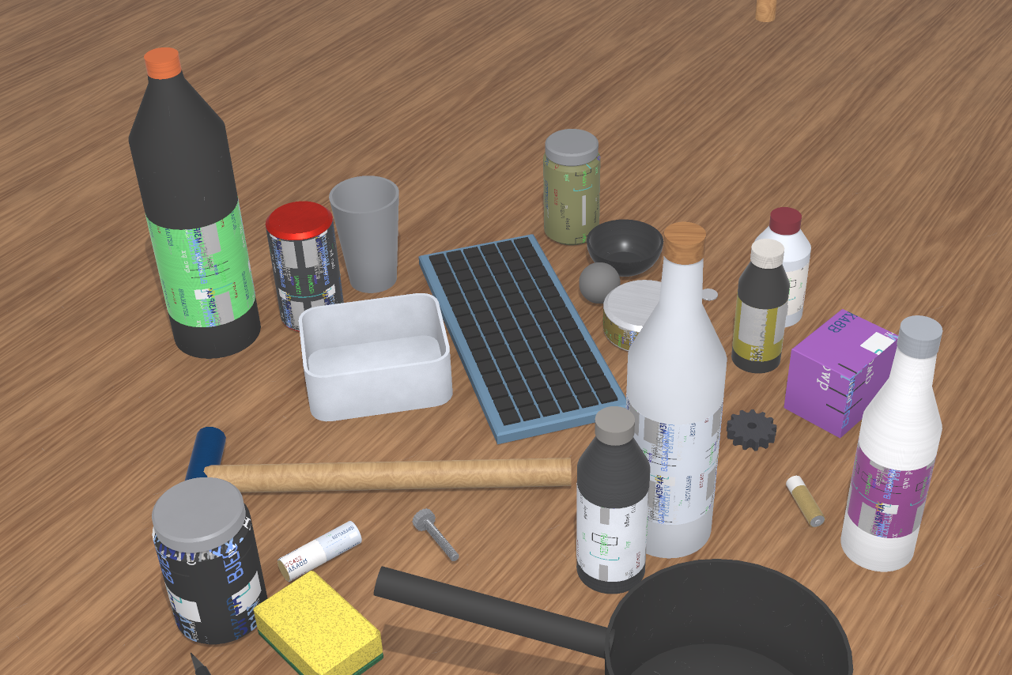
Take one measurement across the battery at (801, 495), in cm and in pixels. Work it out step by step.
Physical span ≈ 5.0 cm
Endpoints: (791, 477), (819, 525)
Span in pixels = √((819 - 791)² + (525 - 477)²) = 56 px
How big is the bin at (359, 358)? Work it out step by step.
Physical span ≈ 14.6 cm
Endpoints: (304, 366), (448, 346)
Span in pixels = √((448 - 304)² + (366 - 346)²) = 145 px
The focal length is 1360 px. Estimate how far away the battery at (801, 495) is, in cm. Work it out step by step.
Depth = focal length × physical span / span in pixels = 1360 × 5.0 / 56 = 121.4 cm
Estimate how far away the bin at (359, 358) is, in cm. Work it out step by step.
Depth = focal length × physical span / span in pixels = 1360 × 14.6 / 145 = 136.9 cm
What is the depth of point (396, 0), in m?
2.008
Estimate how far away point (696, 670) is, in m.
1.042
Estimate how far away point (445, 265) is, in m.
1.448
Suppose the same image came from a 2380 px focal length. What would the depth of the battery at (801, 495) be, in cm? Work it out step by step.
Depth = focal length × physical span / span in pixels = 2380 × 5.0 / 56 = 212.5 cm
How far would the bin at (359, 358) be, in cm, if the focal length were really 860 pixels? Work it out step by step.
Depth = focal length × physical span / span in pixels = 860 × 14.6 / 145 = 86.6 cm
